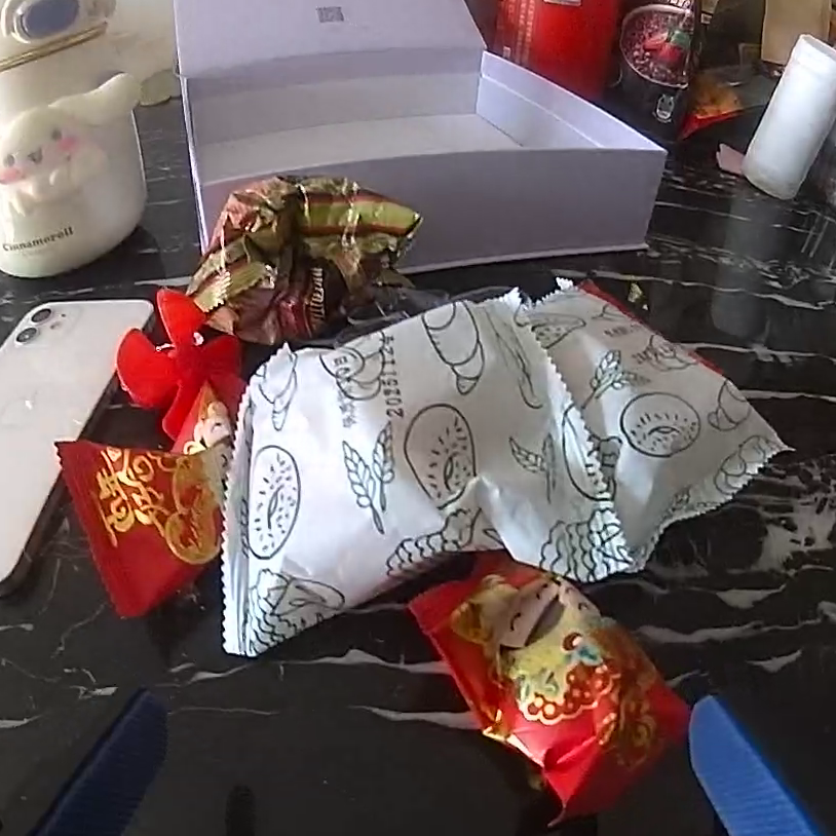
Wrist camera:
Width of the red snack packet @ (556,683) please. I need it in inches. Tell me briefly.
The real-world width of the red snack packet @ (556,683) is close to 1.6in.
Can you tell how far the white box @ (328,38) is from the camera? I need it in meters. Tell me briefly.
The white box @ (328,38) sits 0.355m from the camera.
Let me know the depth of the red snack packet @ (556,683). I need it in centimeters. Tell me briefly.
From the viewpoint of this photo, the red snack packet @ (556,683) is 13.4cm away.
